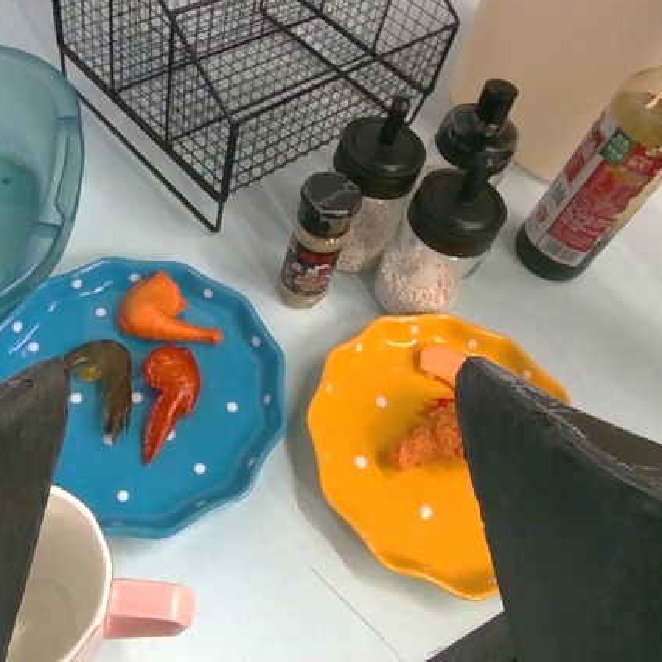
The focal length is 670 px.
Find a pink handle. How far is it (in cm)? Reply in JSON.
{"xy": [149, 606], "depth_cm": 28.4}
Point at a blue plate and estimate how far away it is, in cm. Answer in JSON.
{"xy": [145, 499], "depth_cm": 39.9}
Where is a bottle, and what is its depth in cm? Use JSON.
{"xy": [658, 117], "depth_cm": 44.0}
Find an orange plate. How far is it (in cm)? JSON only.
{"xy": [411, 510], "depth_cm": 42.0}
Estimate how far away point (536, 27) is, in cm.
56.4
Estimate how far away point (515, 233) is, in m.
0.592
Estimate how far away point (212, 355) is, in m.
0.462
